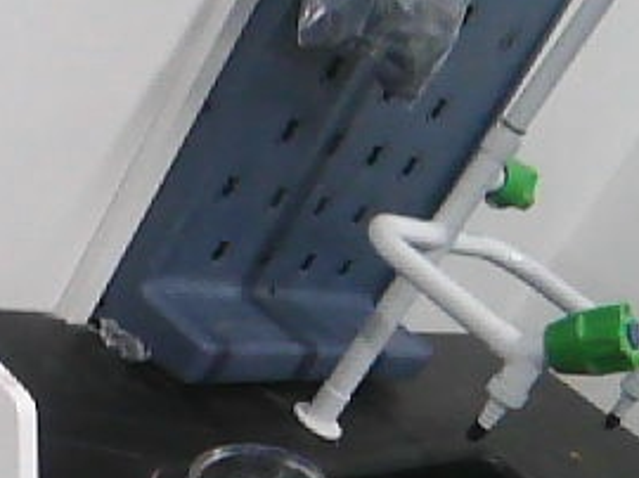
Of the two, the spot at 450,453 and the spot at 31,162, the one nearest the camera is the spot at 31,162.
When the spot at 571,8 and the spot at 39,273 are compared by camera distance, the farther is the spot at 571,8.
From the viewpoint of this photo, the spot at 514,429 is 1219mm away.
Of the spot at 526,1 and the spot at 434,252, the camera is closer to the spot at 434,252.
